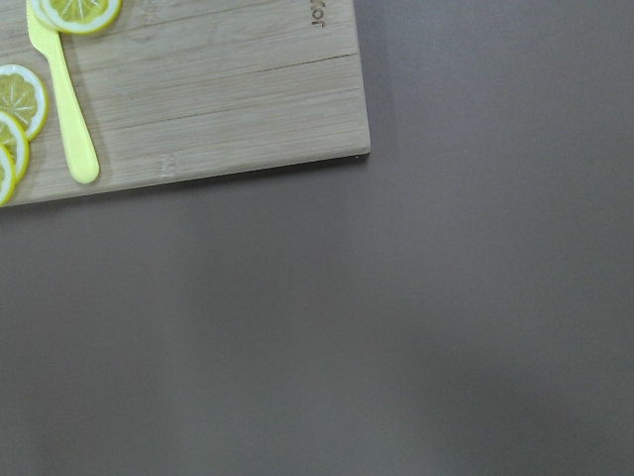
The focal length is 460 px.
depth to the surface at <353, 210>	32 cm.
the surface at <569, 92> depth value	30 cm.
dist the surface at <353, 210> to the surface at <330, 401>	14 cm.
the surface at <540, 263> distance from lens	31 cm.
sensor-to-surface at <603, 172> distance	30 cm.
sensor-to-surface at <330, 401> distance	33 cm.
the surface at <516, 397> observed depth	31 cm.
